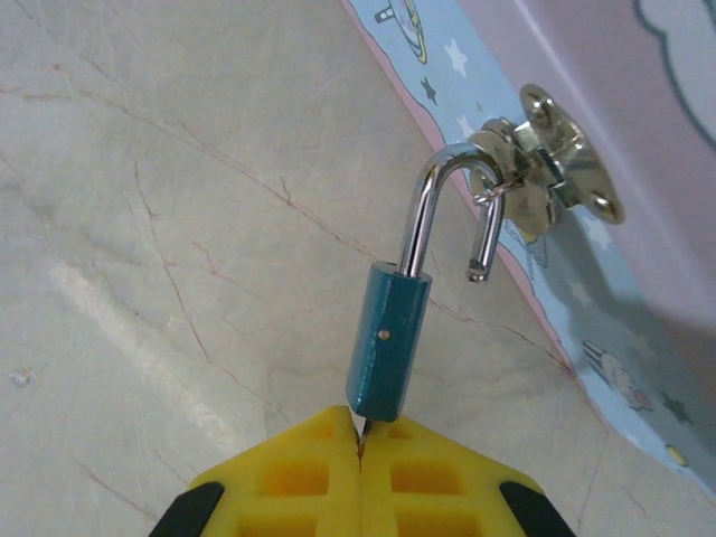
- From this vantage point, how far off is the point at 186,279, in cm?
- 12.6 cm.
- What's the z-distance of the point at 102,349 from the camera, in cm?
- The point at 102,349 sits about 12.7 cm away.
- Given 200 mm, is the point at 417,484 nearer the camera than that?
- Yes
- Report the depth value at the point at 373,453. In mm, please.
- I'd say 72 mm.
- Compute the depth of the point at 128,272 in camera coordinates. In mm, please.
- Its depth is about 126 mm.
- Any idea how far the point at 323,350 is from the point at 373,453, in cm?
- About 5.5 cm, straight-line.
